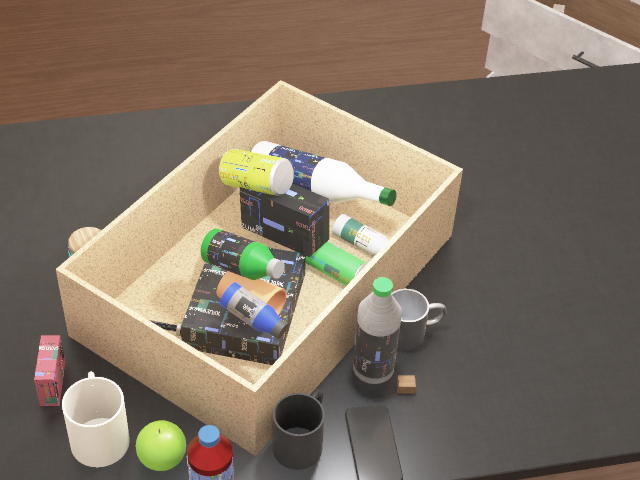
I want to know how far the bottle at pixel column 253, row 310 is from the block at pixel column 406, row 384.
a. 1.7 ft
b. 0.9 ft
b

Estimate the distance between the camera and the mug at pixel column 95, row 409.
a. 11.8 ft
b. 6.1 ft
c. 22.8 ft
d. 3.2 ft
b

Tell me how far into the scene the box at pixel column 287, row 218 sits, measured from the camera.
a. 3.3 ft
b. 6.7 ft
b

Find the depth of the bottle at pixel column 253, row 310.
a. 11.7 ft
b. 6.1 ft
b

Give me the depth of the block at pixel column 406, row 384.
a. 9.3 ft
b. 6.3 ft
b

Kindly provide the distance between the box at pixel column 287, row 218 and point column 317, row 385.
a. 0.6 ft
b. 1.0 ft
b

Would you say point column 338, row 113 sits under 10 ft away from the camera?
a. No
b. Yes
b

